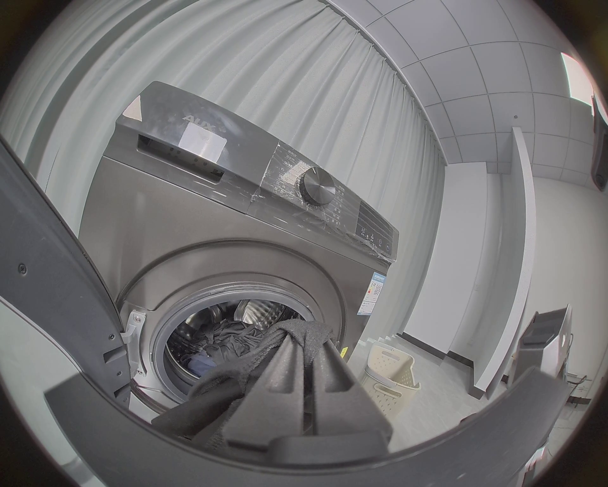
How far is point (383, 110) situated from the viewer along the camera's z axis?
1144 mm

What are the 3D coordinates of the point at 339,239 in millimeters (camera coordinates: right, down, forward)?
(63, -7, 293)

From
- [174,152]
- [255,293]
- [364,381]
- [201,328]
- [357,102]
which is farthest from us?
[357,102]

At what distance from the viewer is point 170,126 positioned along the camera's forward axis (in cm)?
13.6

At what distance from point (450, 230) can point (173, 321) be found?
2.943 m

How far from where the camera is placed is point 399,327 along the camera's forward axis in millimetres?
1960

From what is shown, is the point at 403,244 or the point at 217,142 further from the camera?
the point at 403,244

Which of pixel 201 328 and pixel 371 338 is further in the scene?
pixel 371 338

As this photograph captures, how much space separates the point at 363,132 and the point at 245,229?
1268 mm

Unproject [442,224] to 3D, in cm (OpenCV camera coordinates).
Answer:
(210.7, -27.3, 204.1)

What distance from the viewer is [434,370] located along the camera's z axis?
1163 millimetres

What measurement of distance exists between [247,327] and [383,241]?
442mm

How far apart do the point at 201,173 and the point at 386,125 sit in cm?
162.2

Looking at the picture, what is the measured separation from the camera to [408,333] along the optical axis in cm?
193.6

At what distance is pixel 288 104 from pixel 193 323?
1.096 m

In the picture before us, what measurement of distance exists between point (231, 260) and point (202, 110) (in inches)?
8.28

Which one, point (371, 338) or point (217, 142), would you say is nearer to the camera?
point (217, 142)

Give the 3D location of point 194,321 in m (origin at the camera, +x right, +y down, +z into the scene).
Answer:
(-0.346, 0.248, 0.428)

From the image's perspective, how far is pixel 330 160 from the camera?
36.88 inches

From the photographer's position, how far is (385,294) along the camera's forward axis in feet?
4.999

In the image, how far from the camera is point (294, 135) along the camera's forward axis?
0.791 m

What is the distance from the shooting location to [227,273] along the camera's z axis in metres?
0.220

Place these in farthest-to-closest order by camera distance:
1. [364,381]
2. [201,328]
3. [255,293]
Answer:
[364,381]
[201,328]
[255,293]
